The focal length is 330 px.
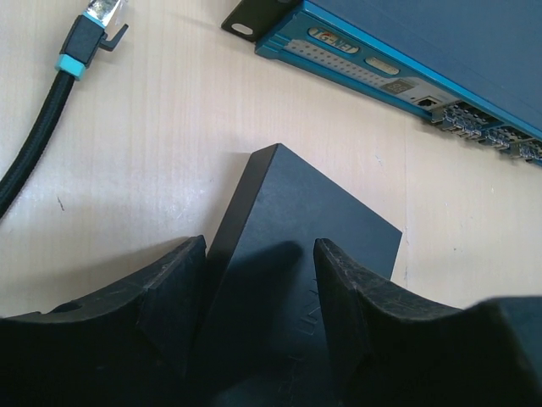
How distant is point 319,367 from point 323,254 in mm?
64

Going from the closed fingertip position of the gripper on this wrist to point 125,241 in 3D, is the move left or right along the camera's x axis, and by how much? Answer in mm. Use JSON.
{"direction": "left", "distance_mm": 54}

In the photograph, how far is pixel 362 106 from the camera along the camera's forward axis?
218 millimetres

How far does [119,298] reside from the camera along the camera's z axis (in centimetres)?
8.2

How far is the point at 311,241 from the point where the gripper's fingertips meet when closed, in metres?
0.02

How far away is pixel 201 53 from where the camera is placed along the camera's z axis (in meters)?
0.16

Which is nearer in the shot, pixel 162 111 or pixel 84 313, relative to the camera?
pixel 84 313

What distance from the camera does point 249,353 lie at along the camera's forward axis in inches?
5.40

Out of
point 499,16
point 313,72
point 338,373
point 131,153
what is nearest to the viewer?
point 338,373

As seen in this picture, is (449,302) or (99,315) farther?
(449,302)

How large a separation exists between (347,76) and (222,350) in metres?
0.17

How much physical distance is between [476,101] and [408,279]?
12.9cm

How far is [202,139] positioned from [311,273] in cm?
8.0

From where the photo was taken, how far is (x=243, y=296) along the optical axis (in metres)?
0.14

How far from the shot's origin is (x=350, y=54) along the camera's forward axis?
6.73 inches

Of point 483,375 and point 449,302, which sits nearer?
point 483,375

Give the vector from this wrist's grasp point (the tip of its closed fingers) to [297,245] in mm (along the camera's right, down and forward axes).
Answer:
(17, 1, 2)

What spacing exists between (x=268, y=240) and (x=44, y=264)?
8.4 cm

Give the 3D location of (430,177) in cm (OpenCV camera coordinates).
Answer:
(12.3, -2.4, 25.7)

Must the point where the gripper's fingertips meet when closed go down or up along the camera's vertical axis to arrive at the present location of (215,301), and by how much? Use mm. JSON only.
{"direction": "down", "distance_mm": 20}

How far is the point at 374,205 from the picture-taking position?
21.9 cm

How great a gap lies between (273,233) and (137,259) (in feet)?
0.19

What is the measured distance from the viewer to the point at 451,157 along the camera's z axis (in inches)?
10.88

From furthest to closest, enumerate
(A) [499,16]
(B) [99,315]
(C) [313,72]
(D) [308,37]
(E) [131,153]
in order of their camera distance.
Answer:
(A) [499,16]
(C) [313,72]
(D) [308,37]
(E) [131,153]
(B) [99,315]

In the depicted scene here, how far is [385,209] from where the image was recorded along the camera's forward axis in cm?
22.5

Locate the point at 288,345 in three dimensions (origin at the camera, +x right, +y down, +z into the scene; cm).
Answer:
(0.7, 6.1, 14.7)

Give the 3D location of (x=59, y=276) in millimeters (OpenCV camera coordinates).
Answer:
(-78, 25, 120)
